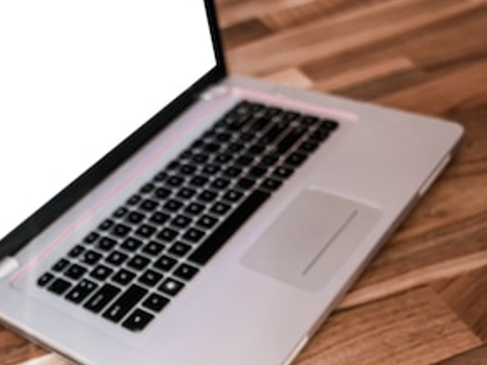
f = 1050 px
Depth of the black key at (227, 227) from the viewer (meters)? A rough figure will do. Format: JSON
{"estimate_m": 0.73}

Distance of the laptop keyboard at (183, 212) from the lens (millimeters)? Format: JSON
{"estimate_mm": 746}

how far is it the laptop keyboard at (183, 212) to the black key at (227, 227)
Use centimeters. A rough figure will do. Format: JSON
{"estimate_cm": 4}

